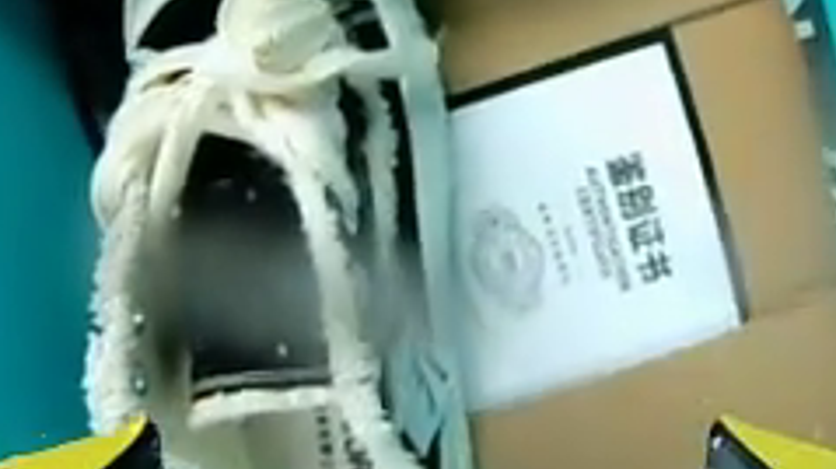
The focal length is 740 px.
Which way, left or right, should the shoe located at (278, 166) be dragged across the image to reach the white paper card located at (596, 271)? right
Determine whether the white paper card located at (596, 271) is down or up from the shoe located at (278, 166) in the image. down
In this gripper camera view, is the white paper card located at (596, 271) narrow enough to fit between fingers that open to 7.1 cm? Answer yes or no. no
